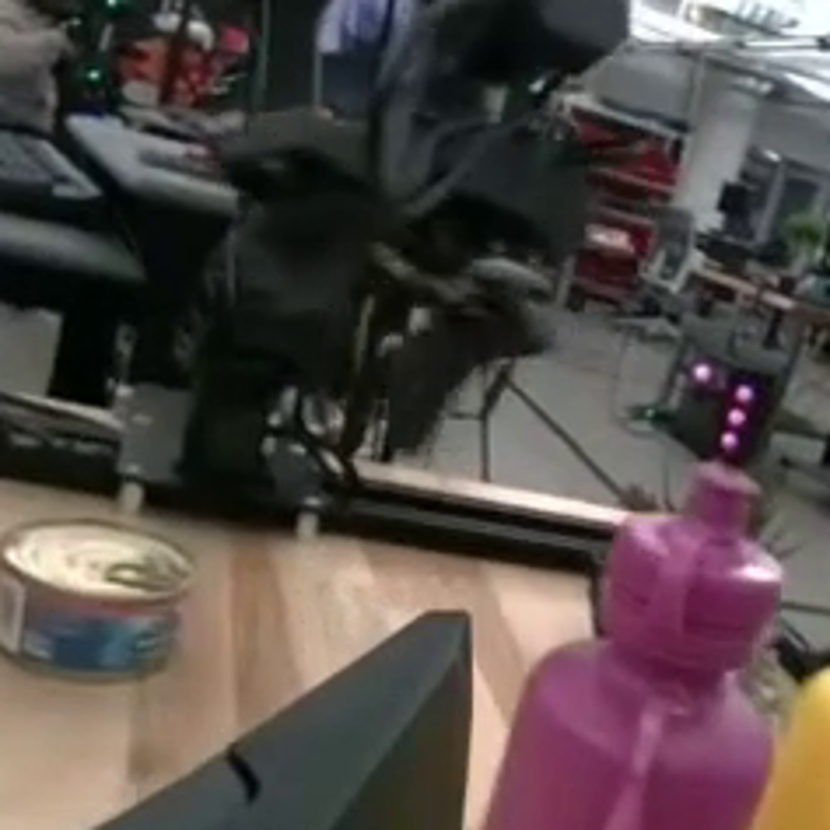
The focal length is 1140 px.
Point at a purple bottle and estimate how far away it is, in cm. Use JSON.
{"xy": [635, 772], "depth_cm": 28.7}
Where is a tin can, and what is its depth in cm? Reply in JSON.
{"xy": [89, 579], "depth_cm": 49.6}
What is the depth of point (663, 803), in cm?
28.8
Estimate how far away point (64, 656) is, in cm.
48.8
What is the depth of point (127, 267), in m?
1.094
